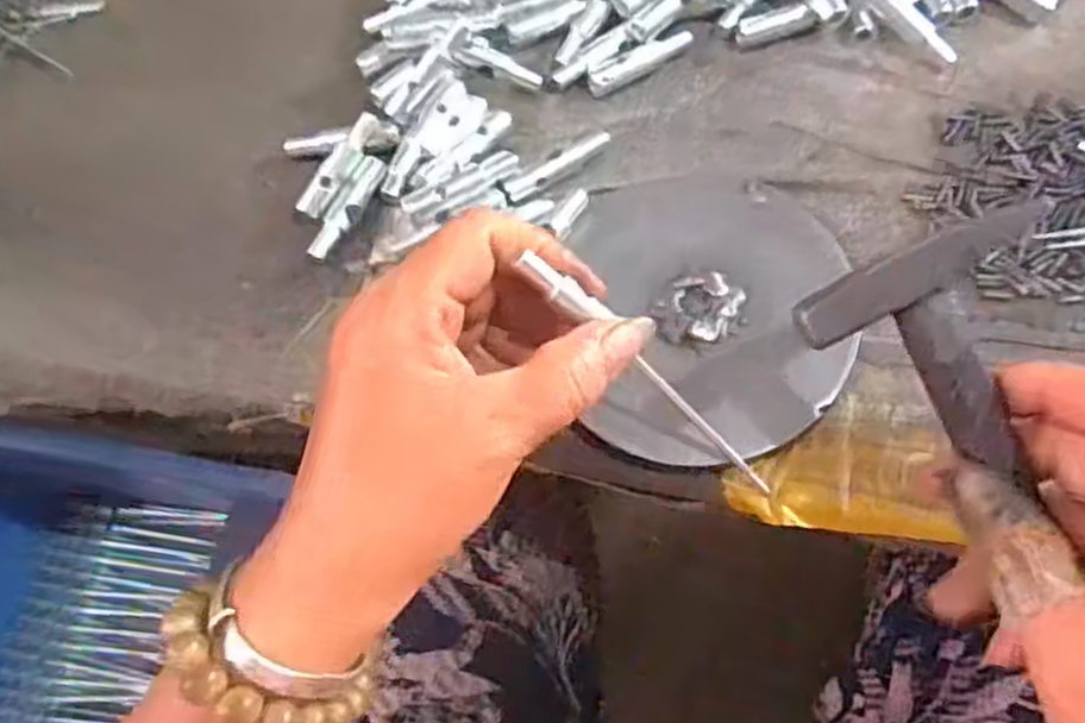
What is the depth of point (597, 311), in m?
0.30
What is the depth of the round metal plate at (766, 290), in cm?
34.8
